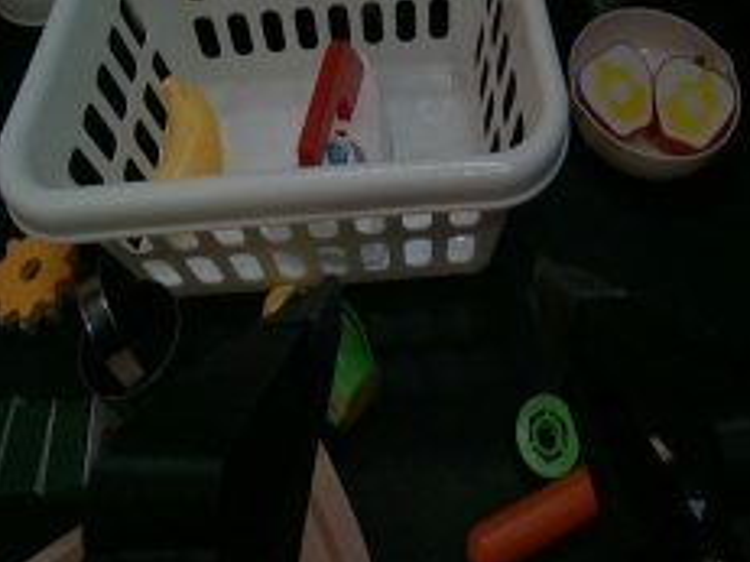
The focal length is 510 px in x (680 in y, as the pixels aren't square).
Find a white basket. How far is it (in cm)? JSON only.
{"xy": [475, 108], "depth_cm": 39.1}
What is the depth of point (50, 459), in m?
0.264
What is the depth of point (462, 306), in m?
0.333
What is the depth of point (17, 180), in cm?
24.1
